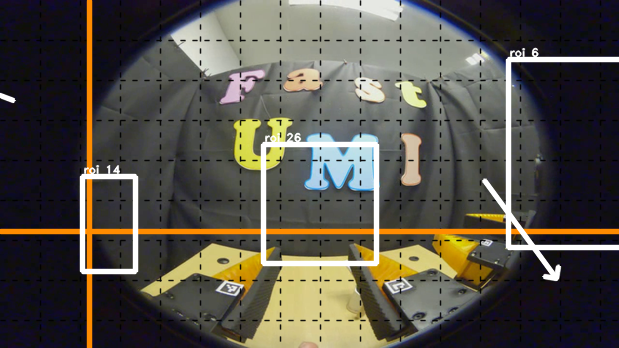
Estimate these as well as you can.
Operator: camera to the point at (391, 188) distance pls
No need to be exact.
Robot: 652 mm
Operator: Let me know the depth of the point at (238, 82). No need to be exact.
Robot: 647 mm
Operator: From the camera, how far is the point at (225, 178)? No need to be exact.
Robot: 655 mm
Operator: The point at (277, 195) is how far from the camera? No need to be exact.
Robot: 660 mm
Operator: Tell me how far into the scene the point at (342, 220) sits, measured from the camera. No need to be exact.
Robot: 650 mm
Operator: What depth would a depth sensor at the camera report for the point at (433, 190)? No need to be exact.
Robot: 611 mm
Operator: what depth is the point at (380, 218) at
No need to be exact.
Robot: 653 mm
